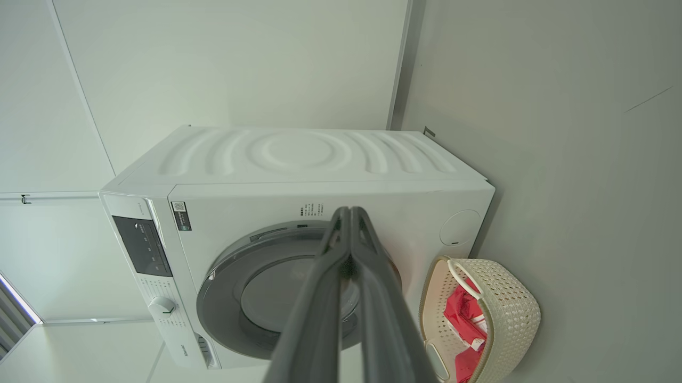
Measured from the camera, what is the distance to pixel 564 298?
41.7 cm

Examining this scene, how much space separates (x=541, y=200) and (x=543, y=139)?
0.363 ft

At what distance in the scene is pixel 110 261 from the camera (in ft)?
3.85

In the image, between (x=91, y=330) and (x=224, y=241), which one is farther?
(x=91, y=330)

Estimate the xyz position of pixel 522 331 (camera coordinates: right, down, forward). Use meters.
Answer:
(0.330, 0.214, 0.459)

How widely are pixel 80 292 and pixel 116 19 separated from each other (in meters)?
1.25

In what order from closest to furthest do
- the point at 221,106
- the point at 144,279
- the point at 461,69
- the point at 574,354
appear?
the point at 574,354, the point at 144,279, the point at 461,69, the point at 221,106

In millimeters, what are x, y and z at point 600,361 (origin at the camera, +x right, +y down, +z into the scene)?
(378, 215, 355)

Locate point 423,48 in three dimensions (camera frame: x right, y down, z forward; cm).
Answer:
(30.9, -61.9, 95.7)

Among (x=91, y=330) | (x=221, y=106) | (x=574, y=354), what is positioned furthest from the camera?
(x=91, y=330)

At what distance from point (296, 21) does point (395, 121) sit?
1.701 ft

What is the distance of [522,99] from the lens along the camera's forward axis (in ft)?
1.65

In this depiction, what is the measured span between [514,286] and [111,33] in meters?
1.35

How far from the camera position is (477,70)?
2.103 feet

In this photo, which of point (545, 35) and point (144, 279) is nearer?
point (545, 35)

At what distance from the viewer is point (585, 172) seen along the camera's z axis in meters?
0.38

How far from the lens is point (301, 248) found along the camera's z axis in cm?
53.7

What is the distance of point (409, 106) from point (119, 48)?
1.06 metres

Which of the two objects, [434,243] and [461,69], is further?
[461,69]

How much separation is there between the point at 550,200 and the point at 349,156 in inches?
16.89

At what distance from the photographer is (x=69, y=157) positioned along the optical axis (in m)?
0.95

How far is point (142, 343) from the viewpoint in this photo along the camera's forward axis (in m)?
1.25

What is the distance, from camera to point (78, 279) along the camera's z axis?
3.934ft
